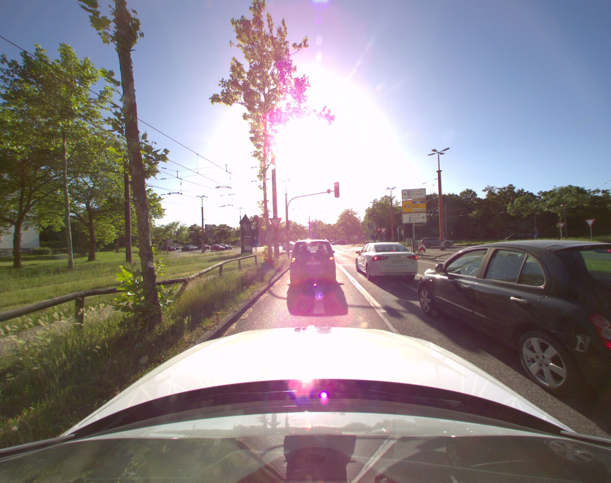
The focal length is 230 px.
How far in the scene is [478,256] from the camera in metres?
3.53

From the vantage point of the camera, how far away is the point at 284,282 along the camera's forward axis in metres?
8.70

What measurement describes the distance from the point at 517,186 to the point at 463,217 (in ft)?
58.7

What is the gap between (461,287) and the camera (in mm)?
3588

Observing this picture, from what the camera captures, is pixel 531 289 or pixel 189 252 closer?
pixel 531 289

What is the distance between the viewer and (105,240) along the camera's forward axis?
122ft

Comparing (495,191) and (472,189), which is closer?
(495,191)

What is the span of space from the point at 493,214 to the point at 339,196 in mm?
65053

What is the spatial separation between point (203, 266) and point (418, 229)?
6986 cm

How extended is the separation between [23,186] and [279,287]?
102ft

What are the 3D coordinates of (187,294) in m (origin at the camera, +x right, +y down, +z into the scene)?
(-2.84, 1.25, 5.29)

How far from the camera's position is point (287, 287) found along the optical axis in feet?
25.8

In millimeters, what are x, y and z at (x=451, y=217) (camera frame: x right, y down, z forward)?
(36783, -5729, 59208)

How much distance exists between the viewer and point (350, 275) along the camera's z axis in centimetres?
1002

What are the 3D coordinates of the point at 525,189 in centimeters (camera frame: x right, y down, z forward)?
(5432, -1261, 5748)

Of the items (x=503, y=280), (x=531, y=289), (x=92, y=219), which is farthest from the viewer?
(x=92, y=219)

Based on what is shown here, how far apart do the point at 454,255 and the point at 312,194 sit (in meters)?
14.4

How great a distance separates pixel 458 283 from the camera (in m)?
3.67

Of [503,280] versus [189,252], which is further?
[189,252]

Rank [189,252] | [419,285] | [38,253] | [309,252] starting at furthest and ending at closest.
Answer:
[189,252]
[38,253]
[309,252]
[419,285]

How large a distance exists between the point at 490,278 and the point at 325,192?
1486cm

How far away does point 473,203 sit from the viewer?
62.9 meters

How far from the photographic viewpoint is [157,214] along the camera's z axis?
1145 inches
